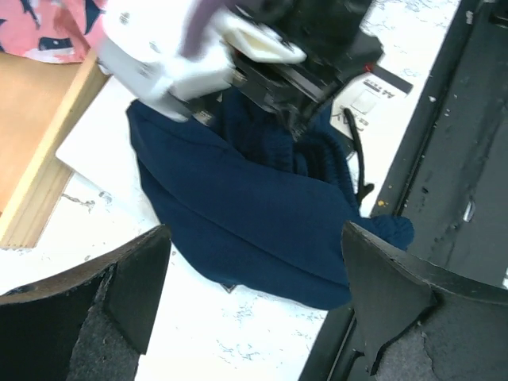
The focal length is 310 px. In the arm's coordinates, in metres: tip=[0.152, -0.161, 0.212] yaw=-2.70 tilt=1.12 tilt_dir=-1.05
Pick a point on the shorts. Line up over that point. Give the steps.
Shorts: at (254, 229)
Going straight down, the gripper lands at: (278, 245)
Offset right in the image: about -0.020 m
Offset up in the image: about 0.013 m
Image right, in the arm's axes = (cos(yaw), sin(yaw)) = (cos(-2.70), sin(-2.70)) = (-0.904, -0.427)
Image up, in the arm's axes = (-sin(yaw), cos(yaw)) = (0.427, -0.904)
Move = offset right * image right + offset up * image up = -0.020 * (-0.904, -0.427) + 0.013 * (0.427, -0.904) = (0.024, -0.003) m
Target = tip + move = (0.152, -0.161) + (0.024, -0.003) = (0.176, -0.164) m
Length of the move = sqrt(0.024^2 + (-0.003)^2) = 0.024 m
Already lined up (within 0.02 m)? 0.024 >= 0.02, so no
